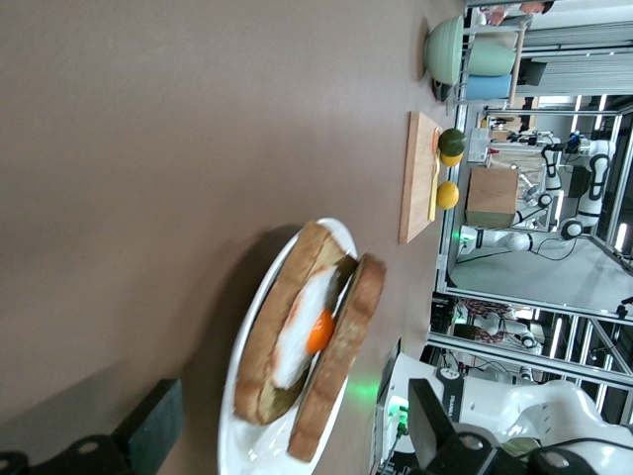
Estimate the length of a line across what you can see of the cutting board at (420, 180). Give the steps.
True size ≈ 23.7 cm
Opposite edges: (415, 236), (426, 117)
Size in the image = √((426 - 415)² + (236 - 117)²) = 120 px
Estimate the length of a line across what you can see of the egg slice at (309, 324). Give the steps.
True size ≈ 8.7 cm
Opposite edges: (283, 387), (335, 266)
Size in the image = √((335 - 283)² + (387 - 266)²) = 132 px
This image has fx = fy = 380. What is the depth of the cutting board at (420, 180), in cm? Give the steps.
Depth = focal length × true size / size in the image = 380 × 23.7 / 120 = 75.0 cm
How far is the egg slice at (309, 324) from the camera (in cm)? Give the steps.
Depth = focal length × true size / size in the image = 380 × 8.7 / 132 = 25.0 cm
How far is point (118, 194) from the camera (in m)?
0.157
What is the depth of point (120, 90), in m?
0.152
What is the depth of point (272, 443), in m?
0.280
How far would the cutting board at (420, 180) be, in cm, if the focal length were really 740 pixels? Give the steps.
Depth = focal length × true size / size in the image = 740 × 23.7 / 120 = 146.2 cm
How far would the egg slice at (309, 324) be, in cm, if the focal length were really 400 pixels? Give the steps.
Depth = focal length × true size / size in the image = 400 × 8.7 / 132 = 26.4 cm
